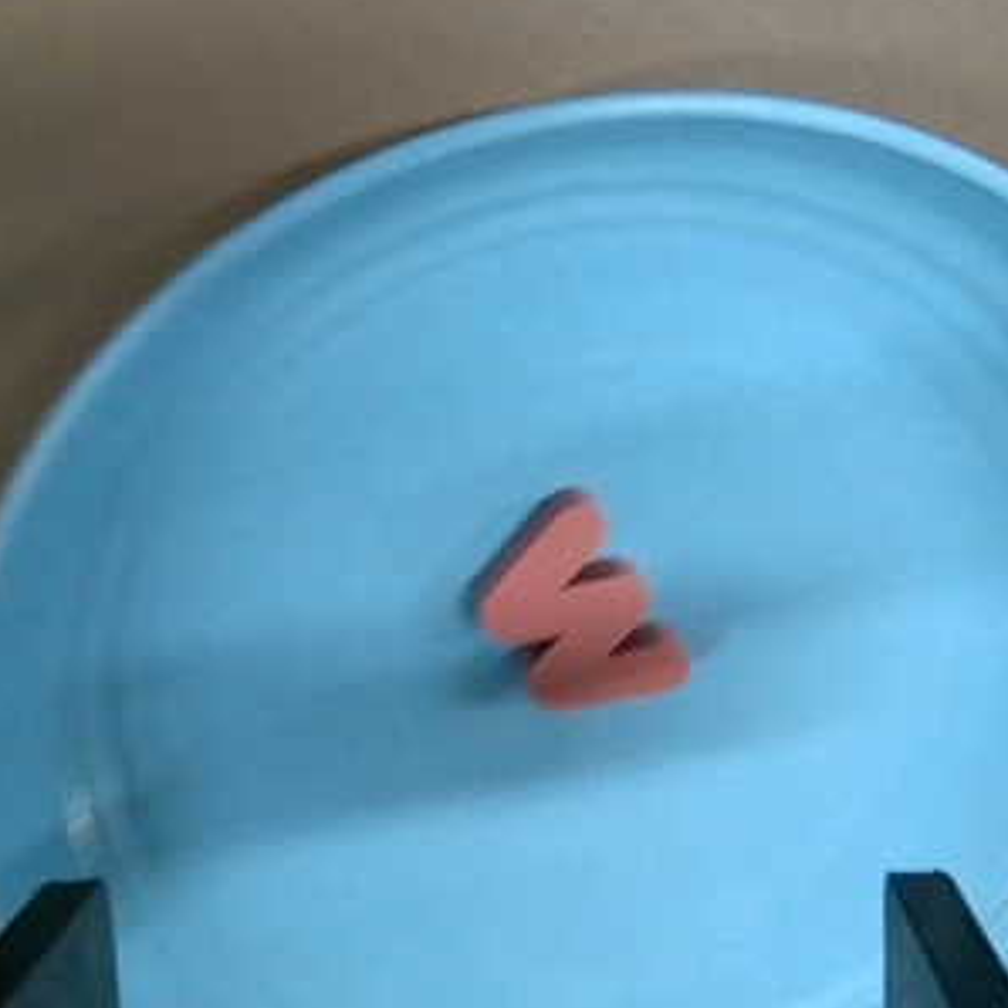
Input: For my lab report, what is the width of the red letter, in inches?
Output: 0.8
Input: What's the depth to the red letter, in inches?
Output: 7.8
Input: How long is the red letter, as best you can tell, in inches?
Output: 1.2
